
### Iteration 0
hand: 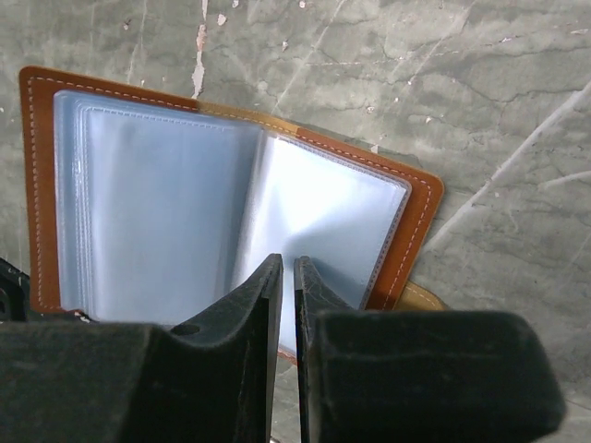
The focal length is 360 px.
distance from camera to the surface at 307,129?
5.5 inches
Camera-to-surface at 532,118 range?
4.3 inches
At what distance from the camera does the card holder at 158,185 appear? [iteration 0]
5.5 inches
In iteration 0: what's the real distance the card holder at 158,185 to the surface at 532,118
5.1 inches

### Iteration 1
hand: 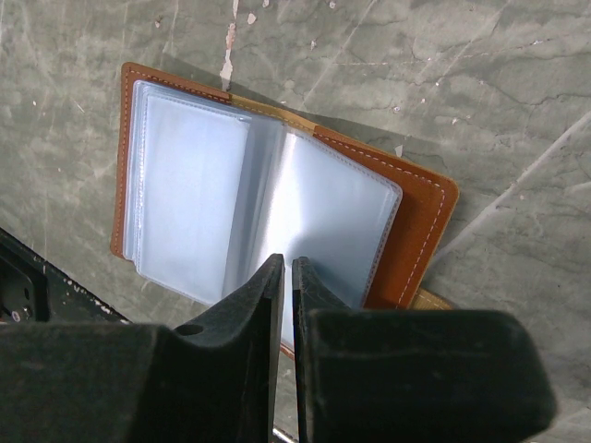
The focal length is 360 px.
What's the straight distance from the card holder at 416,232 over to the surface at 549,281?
1.8 inches
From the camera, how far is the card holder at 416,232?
5.1 inches
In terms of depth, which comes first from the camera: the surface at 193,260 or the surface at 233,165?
The surface at 233,165
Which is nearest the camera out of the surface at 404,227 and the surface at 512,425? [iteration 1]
The surface at 512,425

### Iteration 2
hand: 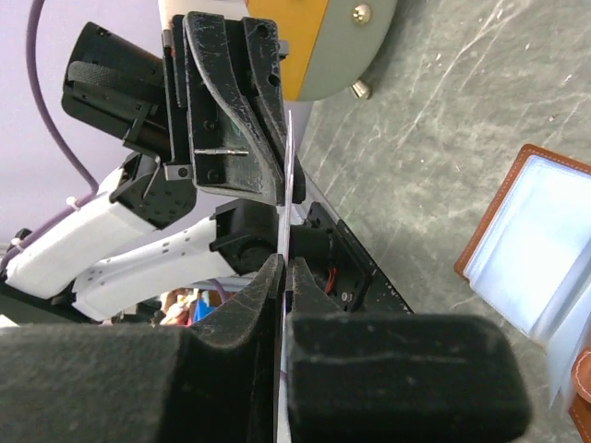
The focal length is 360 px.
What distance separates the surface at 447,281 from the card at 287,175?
7.6 inches
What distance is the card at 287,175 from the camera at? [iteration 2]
6.4 inches
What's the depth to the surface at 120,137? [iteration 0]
5.2 inches

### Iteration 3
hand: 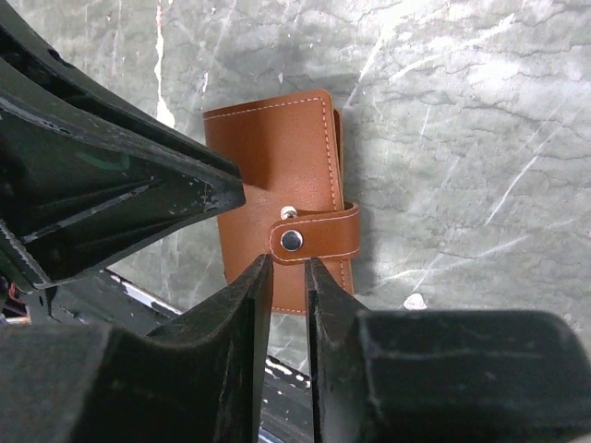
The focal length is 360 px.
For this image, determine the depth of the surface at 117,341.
1.3 inches
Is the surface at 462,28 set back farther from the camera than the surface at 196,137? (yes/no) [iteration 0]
No
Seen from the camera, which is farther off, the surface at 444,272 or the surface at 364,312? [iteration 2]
The surface at 364,312

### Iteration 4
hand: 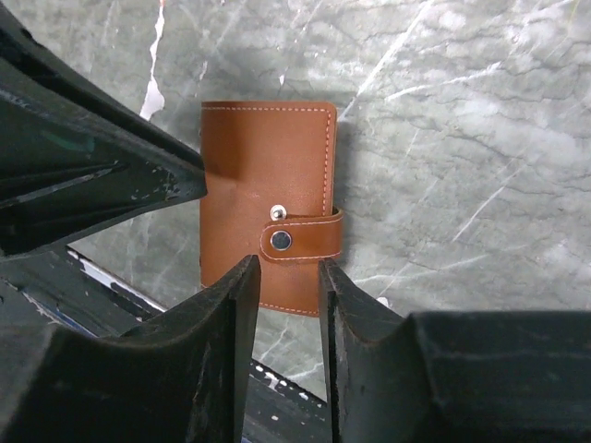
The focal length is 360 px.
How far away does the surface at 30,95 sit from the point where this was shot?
4.3 inches
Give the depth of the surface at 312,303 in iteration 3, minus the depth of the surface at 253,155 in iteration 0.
-2.1 inches
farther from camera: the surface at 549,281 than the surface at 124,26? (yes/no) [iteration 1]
No
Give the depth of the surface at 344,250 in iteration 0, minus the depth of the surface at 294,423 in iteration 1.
-2.1 inches
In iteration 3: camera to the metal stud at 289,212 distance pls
6.5 inches
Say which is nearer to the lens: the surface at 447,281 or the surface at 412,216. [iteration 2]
The surface at 447,281
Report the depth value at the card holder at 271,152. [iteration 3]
6.4 inches
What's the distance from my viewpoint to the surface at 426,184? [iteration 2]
13.2 inches
